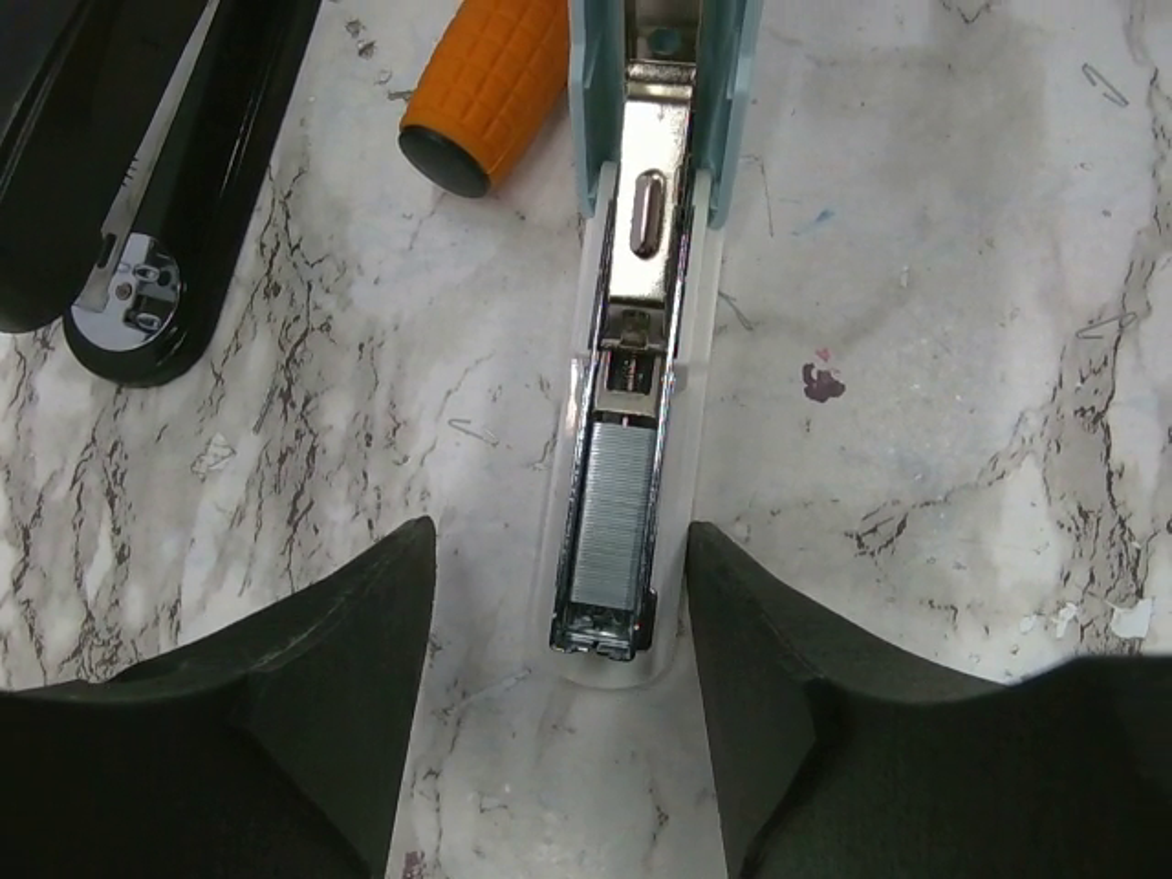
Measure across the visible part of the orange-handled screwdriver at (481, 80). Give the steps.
Actual size ≈ 2.6 cm
Opposite edges: (433, 53), (544, 116)
Size in pixels = √((544 − 433)² + (116 − 53)²) = 128 px
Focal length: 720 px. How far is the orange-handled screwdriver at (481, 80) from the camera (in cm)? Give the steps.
Depth = focal length × actual size / size in pixels = 720 × 2.6 / 128 = 14.6 cm
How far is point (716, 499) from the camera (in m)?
0.154
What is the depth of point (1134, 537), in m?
0.143
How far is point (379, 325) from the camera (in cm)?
16.9
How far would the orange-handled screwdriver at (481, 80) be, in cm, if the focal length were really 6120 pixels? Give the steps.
Depth = focal length × actual size / size in pixels = 6120 × 2.6 / 128 = 124.3 cm
